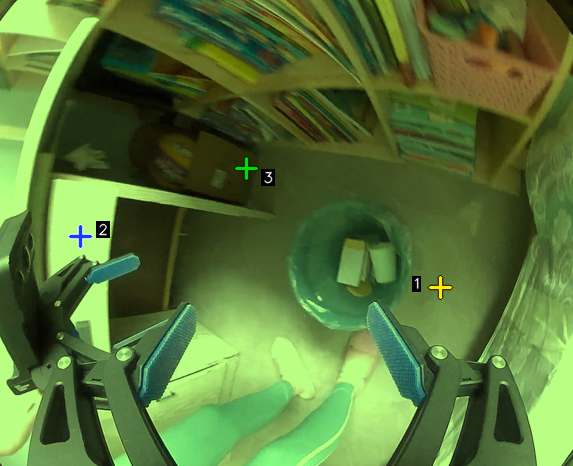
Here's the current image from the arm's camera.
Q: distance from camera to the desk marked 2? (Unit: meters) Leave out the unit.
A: 0.278
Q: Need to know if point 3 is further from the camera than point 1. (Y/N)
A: Y
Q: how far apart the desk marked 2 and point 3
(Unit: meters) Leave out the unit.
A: 0.649
